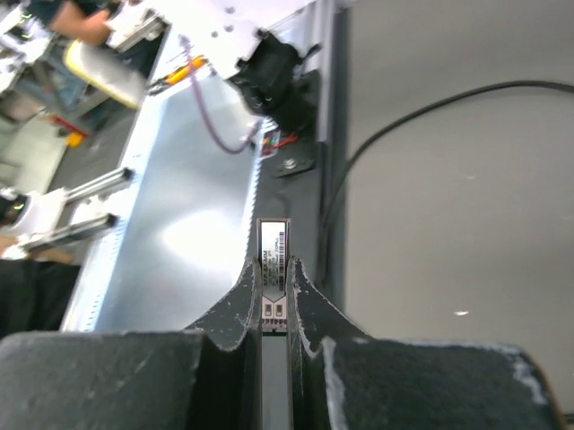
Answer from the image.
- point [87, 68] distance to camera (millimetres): 1951
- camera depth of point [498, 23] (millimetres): 424
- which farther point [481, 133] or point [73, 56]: point [73, 56]
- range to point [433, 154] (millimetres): 402
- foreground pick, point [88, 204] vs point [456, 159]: point [456, 159]
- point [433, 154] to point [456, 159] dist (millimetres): 26
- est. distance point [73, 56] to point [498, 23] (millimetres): 2147
